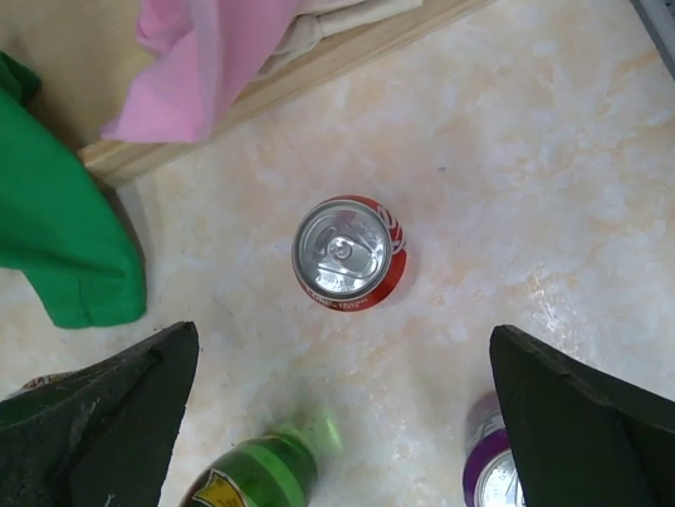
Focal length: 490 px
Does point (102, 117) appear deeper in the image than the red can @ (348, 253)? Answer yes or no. yes
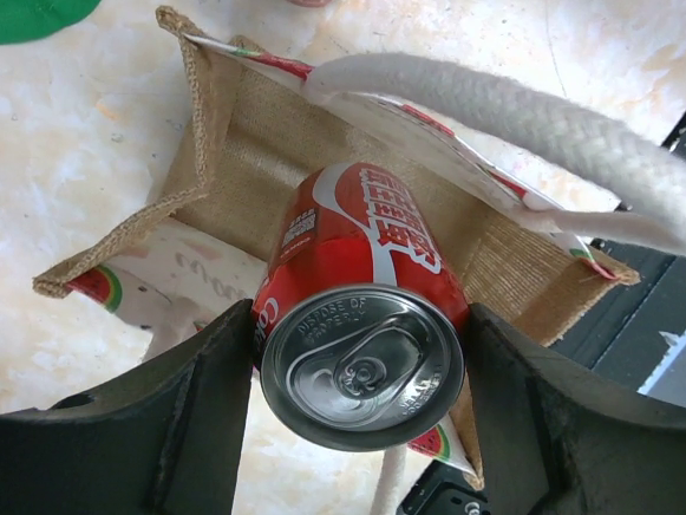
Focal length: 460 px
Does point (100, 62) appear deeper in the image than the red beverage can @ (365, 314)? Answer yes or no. yes
